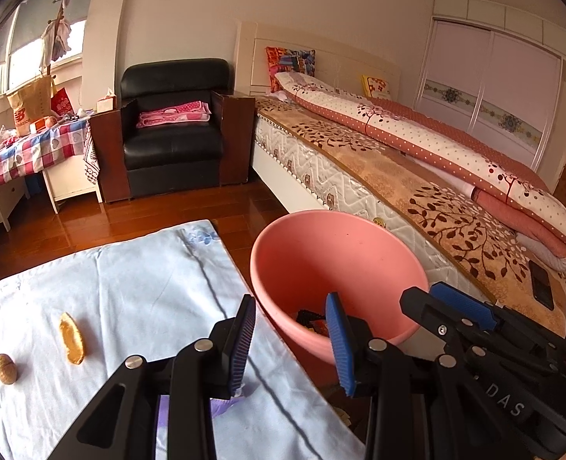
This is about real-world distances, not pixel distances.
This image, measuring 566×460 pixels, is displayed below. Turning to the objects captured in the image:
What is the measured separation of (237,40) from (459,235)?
1.862 metres

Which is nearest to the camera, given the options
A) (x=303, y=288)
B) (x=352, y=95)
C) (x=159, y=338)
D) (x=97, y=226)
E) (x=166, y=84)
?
(x=159, y=338)

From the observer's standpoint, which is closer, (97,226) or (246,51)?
(97,226)

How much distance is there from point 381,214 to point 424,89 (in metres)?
2.874

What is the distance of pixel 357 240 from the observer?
0.368 meters

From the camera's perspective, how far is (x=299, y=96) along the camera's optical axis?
4.137 feet

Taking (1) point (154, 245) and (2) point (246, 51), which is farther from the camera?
(2) point (246, 51)

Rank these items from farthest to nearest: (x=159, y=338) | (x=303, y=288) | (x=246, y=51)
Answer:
(x=246, y=51) > (x=303, y=288) > (x=159, y=338)

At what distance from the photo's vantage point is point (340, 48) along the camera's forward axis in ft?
5.304

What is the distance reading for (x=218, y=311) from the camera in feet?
0.758

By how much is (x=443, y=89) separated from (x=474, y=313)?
10.436 ft

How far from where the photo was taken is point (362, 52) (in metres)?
1.721

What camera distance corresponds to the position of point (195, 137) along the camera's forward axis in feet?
3.813

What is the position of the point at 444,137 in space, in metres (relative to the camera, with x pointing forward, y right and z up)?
(0.635, 0.541, 0.322)

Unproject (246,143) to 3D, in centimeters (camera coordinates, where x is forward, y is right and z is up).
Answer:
(129.8, -21.1, 49.4)

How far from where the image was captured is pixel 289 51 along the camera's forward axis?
1444mm

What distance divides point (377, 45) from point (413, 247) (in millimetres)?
2348

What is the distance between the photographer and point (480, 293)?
0.356m

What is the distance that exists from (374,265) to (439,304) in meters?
0.259

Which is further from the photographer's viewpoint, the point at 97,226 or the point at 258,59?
the point at 258,59

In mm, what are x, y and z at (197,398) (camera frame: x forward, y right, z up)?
(51, -24, -46)

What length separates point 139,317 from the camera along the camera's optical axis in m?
0.212

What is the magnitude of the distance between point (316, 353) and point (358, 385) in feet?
0.526
